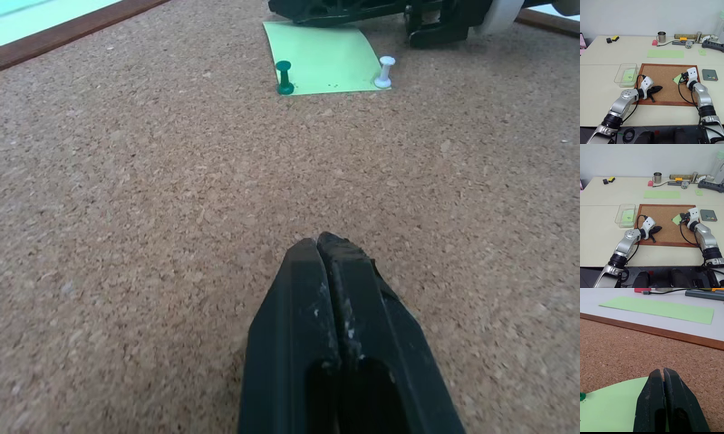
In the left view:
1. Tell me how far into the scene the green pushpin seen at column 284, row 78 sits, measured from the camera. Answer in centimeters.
15.4 cm
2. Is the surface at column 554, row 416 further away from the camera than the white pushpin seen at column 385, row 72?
no
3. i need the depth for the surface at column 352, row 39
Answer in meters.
0.193 m
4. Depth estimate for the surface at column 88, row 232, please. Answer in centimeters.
11.0 cm
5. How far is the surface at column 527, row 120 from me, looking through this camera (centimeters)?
15.2 cm
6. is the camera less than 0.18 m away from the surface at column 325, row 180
yes
